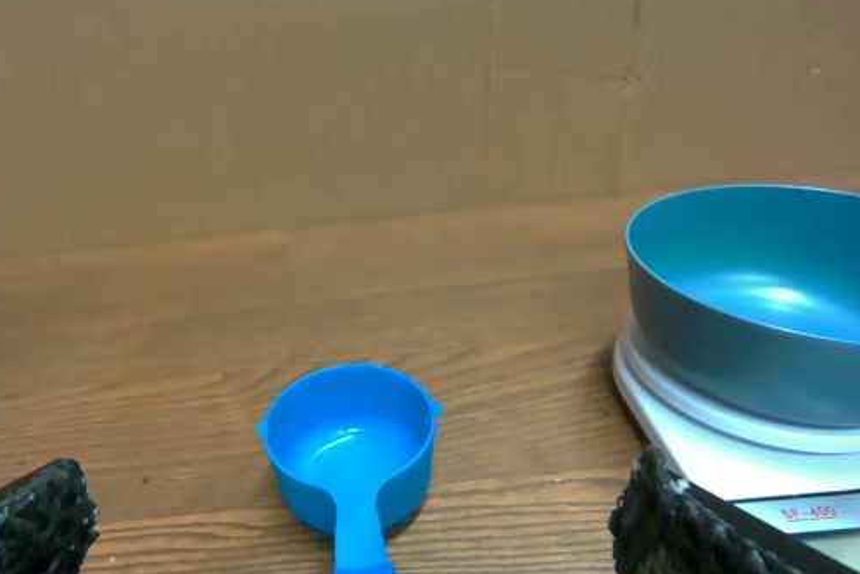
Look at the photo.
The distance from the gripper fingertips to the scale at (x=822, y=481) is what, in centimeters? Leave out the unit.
27.2

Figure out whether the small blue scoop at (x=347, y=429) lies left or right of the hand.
left

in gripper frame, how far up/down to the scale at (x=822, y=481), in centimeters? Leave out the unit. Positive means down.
11.9

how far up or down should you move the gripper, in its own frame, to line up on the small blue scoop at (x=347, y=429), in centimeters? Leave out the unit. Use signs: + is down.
13.9

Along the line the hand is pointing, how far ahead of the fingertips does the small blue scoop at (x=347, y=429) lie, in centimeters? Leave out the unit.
18.4

